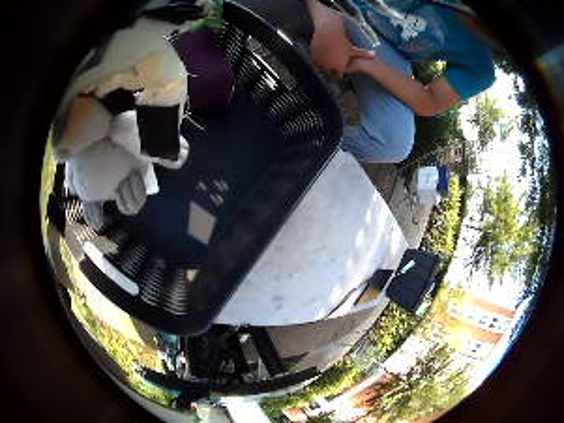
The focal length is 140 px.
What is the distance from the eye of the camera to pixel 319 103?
15.1cm

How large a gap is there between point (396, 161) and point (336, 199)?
26.4 centimetres

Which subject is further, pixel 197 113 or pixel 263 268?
pixel 263 268

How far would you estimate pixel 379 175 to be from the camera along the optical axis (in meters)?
1.215

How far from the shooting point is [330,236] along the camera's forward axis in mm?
389

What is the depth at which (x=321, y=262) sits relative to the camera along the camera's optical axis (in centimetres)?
40.0

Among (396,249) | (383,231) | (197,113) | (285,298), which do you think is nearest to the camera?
(197,113)

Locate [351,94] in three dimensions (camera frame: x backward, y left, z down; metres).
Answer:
(-0.830, -0.559, -0.964)

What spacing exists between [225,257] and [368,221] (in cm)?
48.9

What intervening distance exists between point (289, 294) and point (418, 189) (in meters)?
1.272

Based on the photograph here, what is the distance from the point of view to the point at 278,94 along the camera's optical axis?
0.582 ft

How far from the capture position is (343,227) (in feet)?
1.333

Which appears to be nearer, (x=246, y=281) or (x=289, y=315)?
(x=246, y=281)

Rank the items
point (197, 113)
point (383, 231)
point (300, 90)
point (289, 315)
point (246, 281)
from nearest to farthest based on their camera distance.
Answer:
1. point (300, 90)
2. point (197, 113)
3. point (246, 281)
4. point (289, 315)
5. point (383, 231)

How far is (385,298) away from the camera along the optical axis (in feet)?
3.265

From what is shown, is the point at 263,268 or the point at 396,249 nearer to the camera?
the point at 263,268

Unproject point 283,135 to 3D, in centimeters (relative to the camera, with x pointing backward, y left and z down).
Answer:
(-24.8, -0.1, -14.5)

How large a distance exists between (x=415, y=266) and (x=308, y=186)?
3.871ft

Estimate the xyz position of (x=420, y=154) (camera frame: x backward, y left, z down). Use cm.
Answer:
(-106.6, -160.5, -62.9)

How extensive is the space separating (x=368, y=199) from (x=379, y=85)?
38.4 cm

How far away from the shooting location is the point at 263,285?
33.2cm

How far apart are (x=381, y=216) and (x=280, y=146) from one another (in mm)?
519

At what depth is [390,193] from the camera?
4.603 feet
